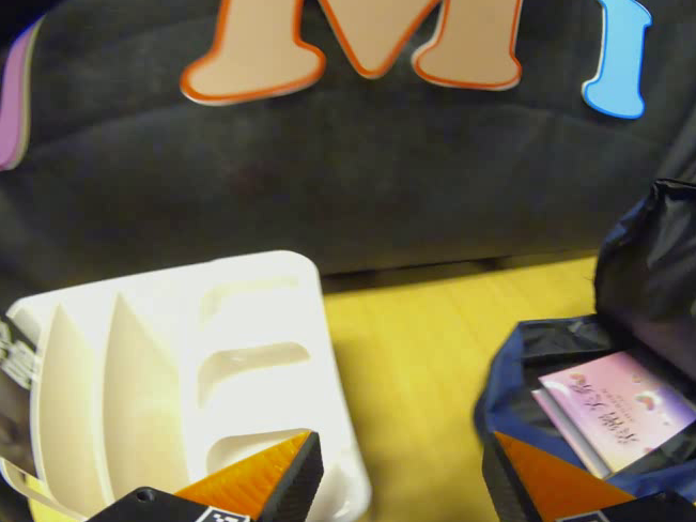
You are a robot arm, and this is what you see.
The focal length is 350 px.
### How far is the spot at pixel x=646, y=261 from where the picture was taken?
[a] 238 millimeters [b] 143 millimeters
[a] 238 millimeters

### between the spot at pixel x=336, y=469 and the spot at pixel x=240, y=95 which is further from camera
[a] the spot at pixel x=336, y=469 [b] the spot at pixel x=240, y=95
[b] the spot at pixel x=240, y=95

### Work out how far the spot at pixel x=197, y=460 is from the camera's viewpoint.
[a] 313 millimeters [b] 160 millimeters
[b] 160 millimeters

### Find the distance between the spot at pixel x=493, y=86 and the camera.
[a] 309 millimeters [b] 482 millimeters
[a] 309 millimeters

### Which of the spot at pixel x=364, y=416 and the spot at pixel x=548, y=301 is the camera farther from?
[a] the spot at pixel x=364, y=416 [b] the spot at pixel x=548, y=301
[b] the spot at pixel x=548, y=301

